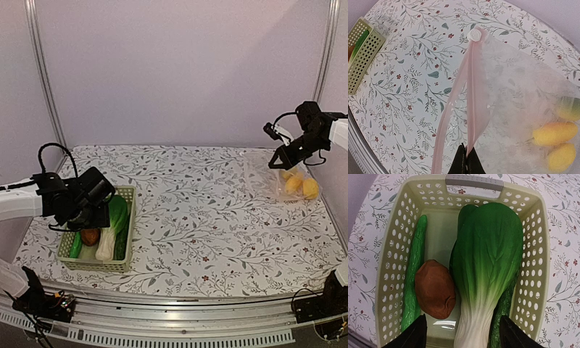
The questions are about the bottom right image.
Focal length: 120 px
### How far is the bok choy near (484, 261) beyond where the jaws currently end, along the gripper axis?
6.8 centimeters

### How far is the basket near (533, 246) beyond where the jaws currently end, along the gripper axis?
9.3 centimeters

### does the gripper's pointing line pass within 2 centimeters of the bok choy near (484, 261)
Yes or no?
No

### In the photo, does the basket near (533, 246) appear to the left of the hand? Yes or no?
No

